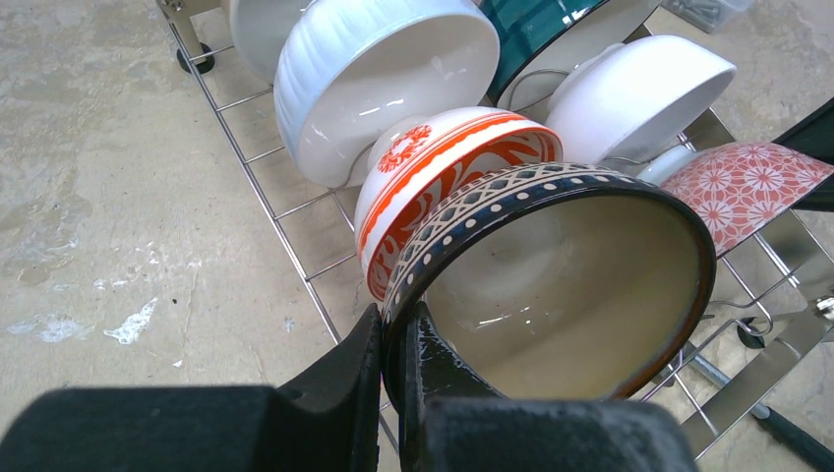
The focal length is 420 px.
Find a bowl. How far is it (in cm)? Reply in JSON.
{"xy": [387, 61], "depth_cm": 18.0}
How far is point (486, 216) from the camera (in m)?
0.110
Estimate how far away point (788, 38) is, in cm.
44.0
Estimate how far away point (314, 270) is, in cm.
27.1
